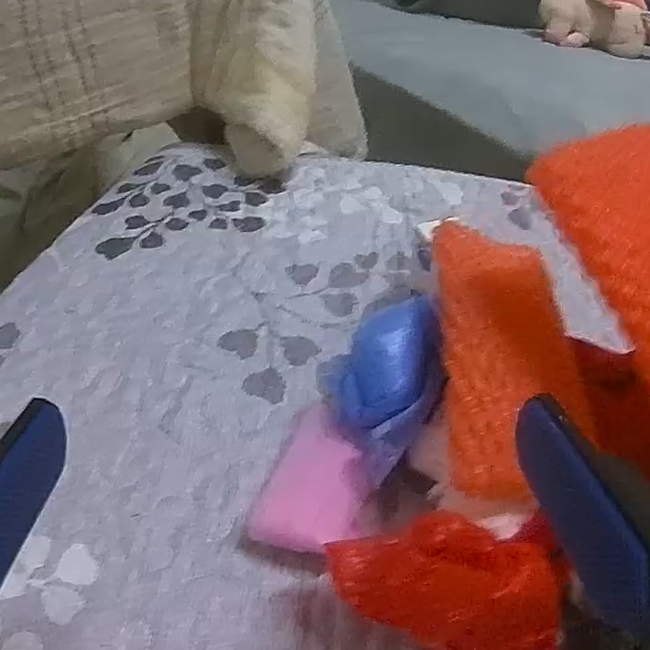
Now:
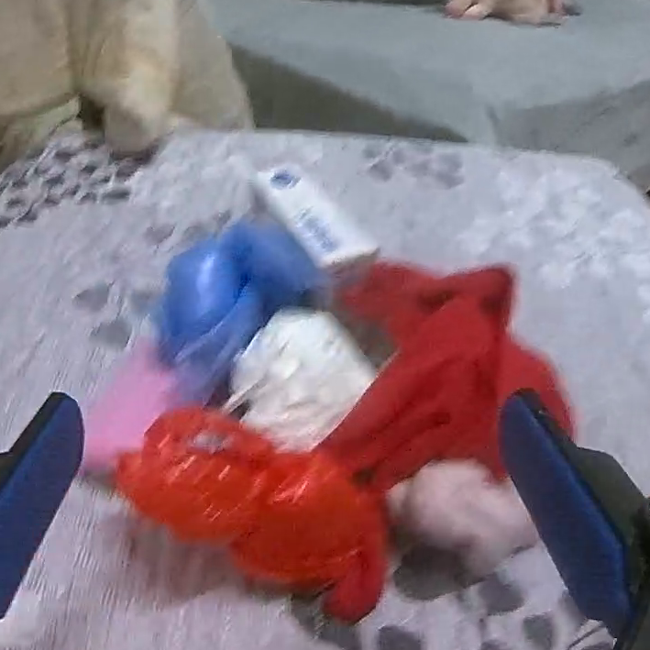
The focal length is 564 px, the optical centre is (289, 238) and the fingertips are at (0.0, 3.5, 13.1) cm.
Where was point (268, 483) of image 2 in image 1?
[490, 582]
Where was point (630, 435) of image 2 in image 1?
out of view
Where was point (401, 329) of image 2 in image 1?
[591, 413]
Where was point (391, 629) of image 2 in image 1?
out of view
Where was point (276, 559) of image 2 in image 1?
[481, 649]
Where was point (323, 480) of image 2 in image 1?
[532, 575]
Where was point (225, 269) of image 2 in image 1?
[417, 341]
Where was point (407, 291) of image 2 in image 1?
[594, 372]
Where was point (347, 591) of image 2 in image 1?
out of view
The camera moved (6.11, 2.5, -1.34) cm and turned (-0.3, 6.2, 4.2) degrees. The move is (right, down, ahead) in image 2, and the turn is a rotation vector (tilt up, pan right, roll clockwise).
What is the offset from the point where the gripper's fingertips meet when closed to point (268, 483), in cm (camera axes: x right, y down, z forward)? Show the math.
In image 1: (490, 582)
Lens distortion: too large to triangulate
Depth by eye ~ 16.3 cm
Right of the camera ~ -0.6 cm
Down from the camera ~ 7.6 cm
From the fingertips = (right, down, depth) - fingertips = (-0.6, 7.6, 16.3) - (0.0, 3.5, 13.1) = (-0.6, 4.1, 3.2) cm
Between the fingers? no
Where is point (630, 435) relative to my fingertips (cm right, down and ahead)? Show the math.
In image 1: out of view, so can't triangulate
Depth by eye ~ 22.6 cm
Right of the camera ~ 16.6 cm
Down from the camera ~ 9.6 cm
From the fingertips = (right, down, depth) - fingertips = (16.6, 9.6, 22.6) - (0.0, 3.5, 13.1) = (16.6, 6.1, 9.5) cm
Between the fingers? no
